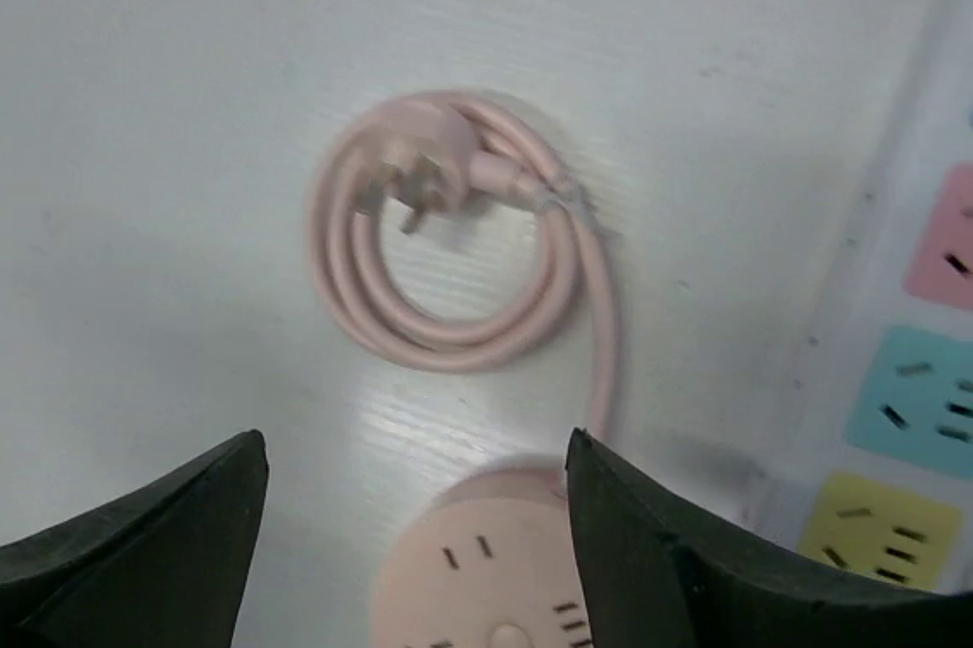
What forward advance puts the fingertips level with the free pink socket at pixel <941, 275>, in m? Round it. About 0.05 meters.
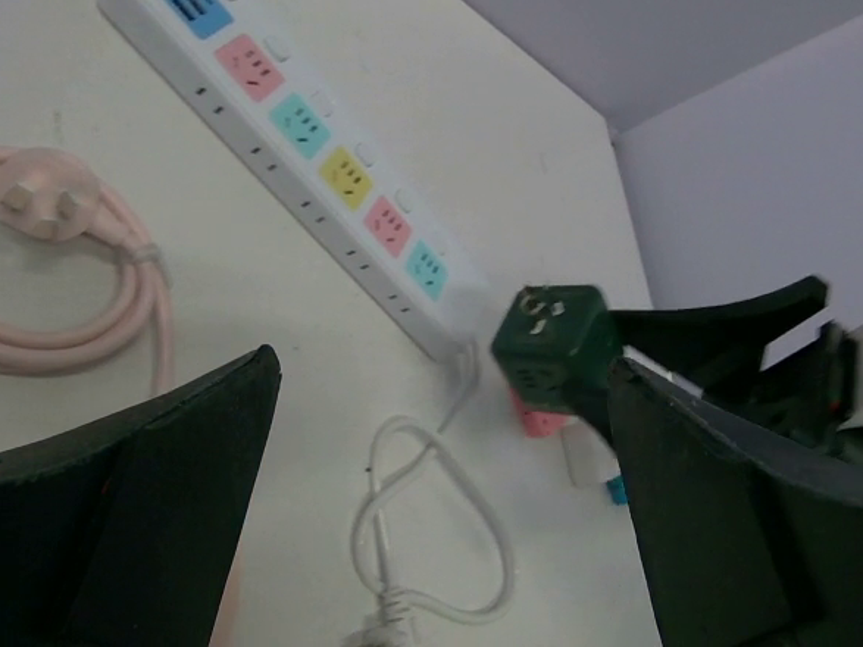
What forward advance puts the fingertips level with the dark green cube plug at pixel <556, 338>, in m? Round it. About 0.10 meters.
